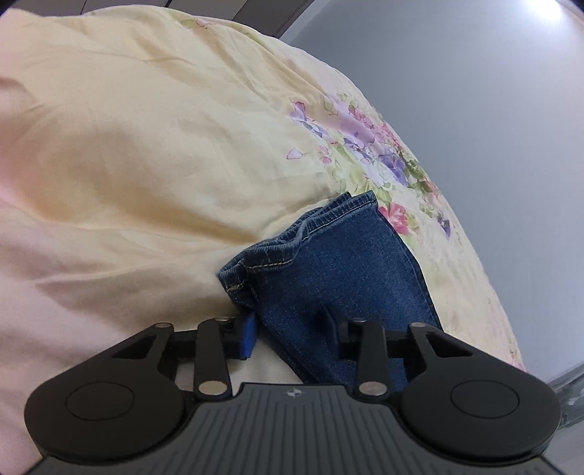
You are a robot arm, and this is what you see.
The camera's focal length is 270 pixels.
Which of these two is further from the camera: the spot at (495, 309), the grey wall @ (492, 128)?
grey wall @ (492, 128)
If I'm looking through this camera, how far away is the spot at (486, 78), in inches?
50.2
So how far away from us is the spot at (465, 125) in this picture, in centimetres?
147.1
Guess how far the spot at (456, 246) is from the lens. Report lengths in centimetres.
56.8
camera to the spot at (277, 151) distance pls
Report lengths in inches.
8.4
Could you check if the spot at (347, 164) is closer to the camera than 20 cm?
Nope.
